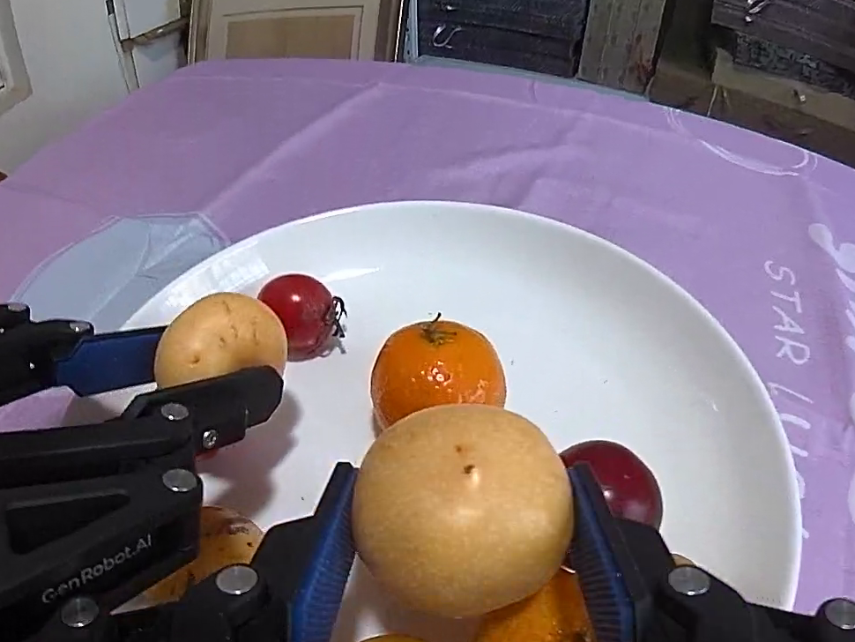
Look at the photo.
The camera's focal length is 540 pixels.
If a box is put right beside the bigger yellow fruit @ column 461, row 504 on its right-hand side in the picture, is it horizontally closer to the tan fruit @ column 221, row 333 than the bigger yellow fruit @ column 461, row 504 is? Answer in JSON. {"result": "no"}
From the camera's view, which of the two is not the leftmost: the bigger yellow fruit @ column 461, row 504 or the red tomato @ column 309, row 314? Answer in JSON. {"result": "the bigger yellow fruit"}
Subtracting the camera distance of the tan fruit @ column 221, row 333 from that of the bigger yellow fruit @ column 461, row 504, is the result positive or negative? Answer in JSON. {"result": "negative"}
